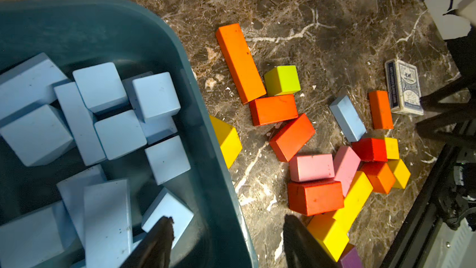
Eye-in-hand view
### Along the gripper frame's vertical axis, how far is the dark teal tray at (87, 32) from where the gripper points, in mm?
You need 76 millimetres up.

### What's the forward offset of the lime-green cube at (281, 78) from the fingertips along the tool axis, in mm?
Something like 156 millimetres.

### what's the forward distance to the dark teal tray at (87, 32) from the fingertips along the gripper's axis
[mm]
I'd say 96 millimetres.

